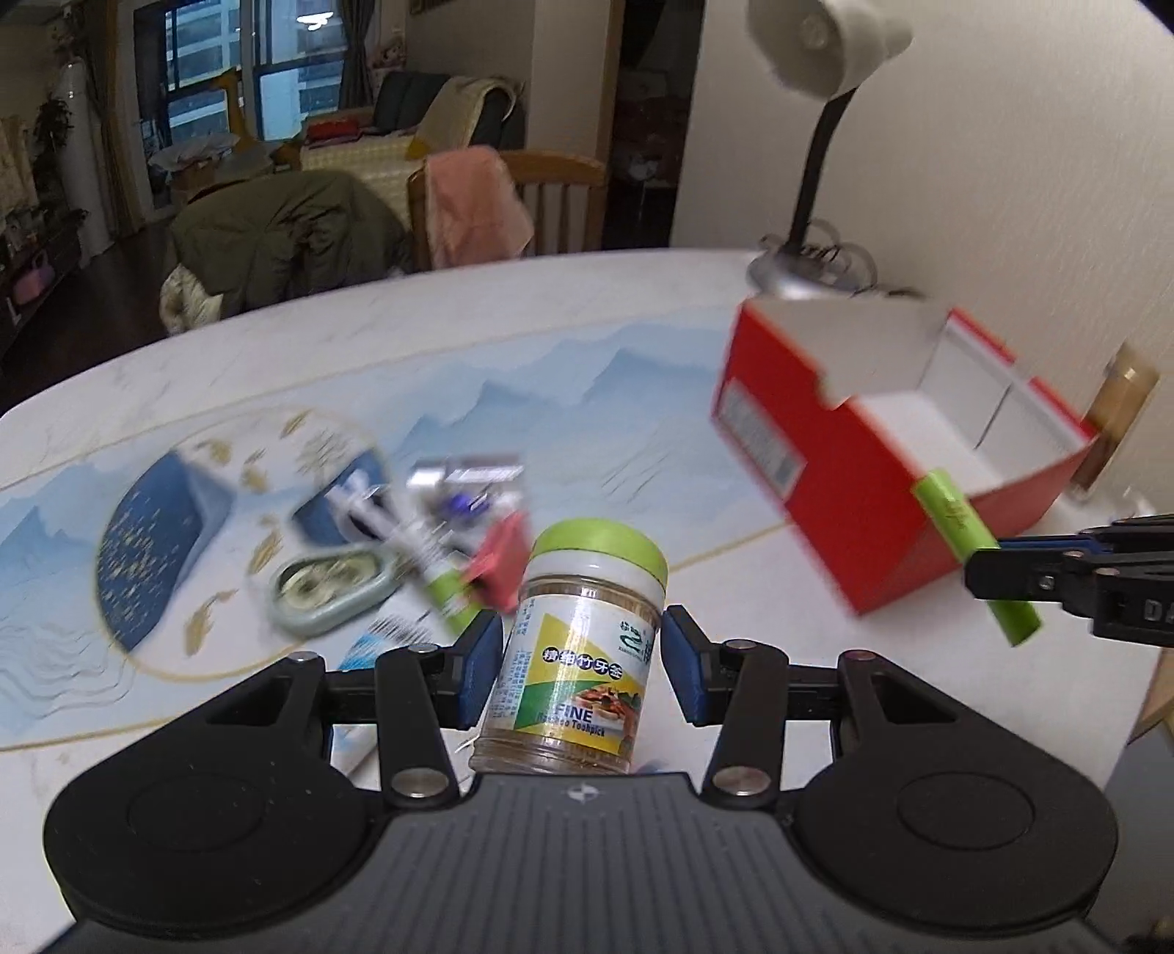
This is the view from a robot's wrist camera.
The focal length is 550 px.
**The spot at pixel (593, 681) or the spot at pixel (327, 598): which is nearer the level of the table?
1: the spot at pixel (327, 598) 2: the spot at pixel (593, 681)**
1

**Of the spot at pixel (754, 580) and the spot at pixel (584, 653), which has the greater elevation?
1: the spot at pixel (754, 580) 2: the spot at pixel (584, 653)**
2

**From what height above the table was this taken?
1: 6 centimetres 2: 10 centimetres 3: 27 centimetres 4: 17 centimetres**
3

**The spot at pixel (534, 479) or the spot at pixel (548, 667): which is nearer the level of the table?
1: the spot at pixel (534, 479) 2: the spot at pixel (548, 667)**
1

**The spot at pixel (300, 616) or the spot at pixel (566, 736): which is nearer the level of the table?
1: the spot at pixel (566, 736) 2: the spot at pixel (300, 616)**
2

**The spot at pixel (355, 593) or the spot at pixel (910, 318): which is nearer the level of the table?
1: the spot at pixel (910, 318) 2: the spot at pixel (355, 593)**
2

